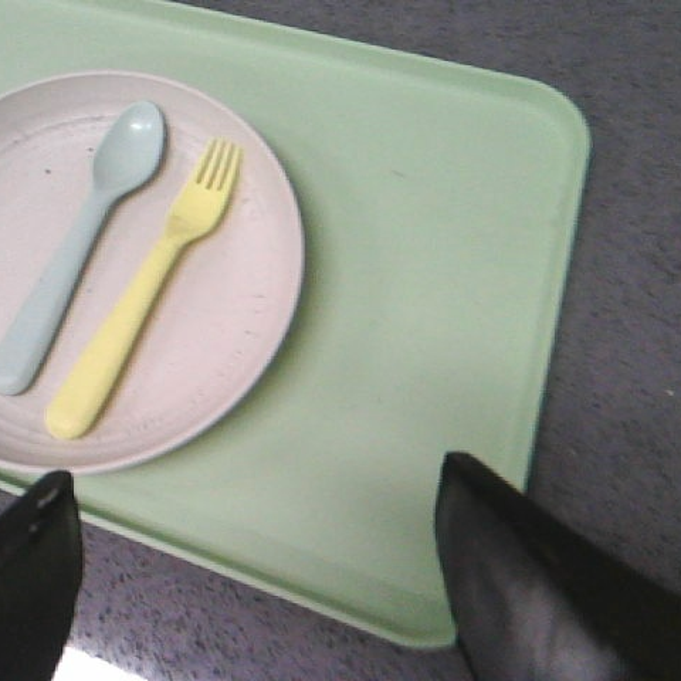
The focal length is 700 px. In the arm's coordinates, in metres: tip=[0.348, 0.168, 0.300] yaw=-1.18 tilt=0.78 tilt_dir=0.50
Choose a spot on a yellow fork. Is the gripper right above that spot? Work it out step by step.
Yellow fork: at (146, 304)
Going straight down, the gripper lands at: (320, 582)
Offset right in the image ≈ -0.072 m
Offset up in the image ≈ 0.119 m
Image right, in the arm's axes = (cos(yaw), sin(yaw)) = (cos(-1.18), sin(-1.18)) = (0.381, -0.925)
Image up, in the arm's axes = (-sin(yaw), cos(yaw)) = (0.925, 0.381)
Move = offset right * image right + offset up * image up = -0.072 * (0.381, -0.925) + 0.119 * (0.925, 0.381) = (0.083, 0.112) m
Target = tip + move = (0.348, 0.168) + (0.083, 0.112) = (0.431, 0.280) m
Length of the move = sqrt(0.083^2 + 0.112^2) = 0.139 m
Lined up (within 0.02 m)? 0.139 >= 0.02, so no
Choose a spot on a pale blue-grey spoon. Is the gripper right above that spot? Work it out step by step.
Pale blue-grey spoon: at (75, 267)
Going straight down, the gripper lands at: (320, 582)
Offset right in the image ≈ -0.107 m
Offset up in the image ≈ 0.140 m
Image right, in the arm's axes = (cos(yaw), sin(yaw)) = (cos(-1.18), sin(-1.18)) = (0.381, -0.925)
Image up, in the arm's axes = (-sin(yaw), cos(yaw)) = (0.925, 0.381)
Move = offset right * image right + offset up * image up = -0.107 * (0.381, -0.925) + 0.140 * (0.925, 0.381) = (0.089, 0.152) m
Target = tip + move = (0.348, 0.168) + (0.089, 0.152) = (0.437, 0.320) m
Length of the move = sqrt(0.089^2 + 0.152^2) = 0.176 m
Lined up (within 0.02 m)? 0.176 >= 0.02, so no
